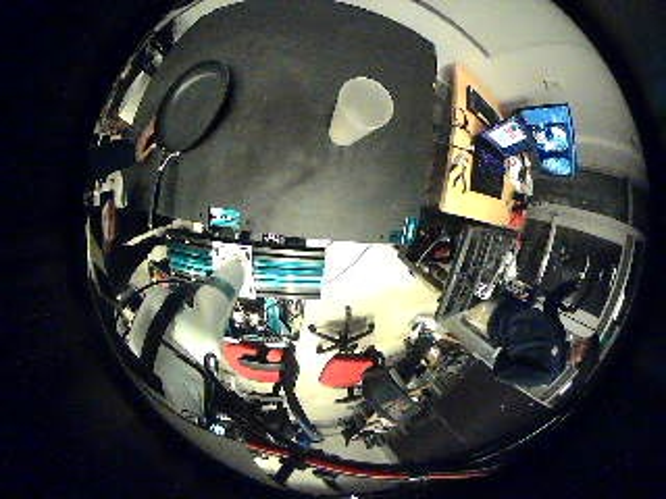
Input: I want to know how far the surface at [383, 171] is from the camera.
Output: 43.0 cm
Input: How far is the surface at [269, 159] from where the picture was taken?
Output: 32.4 cm
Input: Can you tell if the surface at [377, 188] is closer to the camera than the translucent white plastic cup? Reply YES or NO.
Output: NO
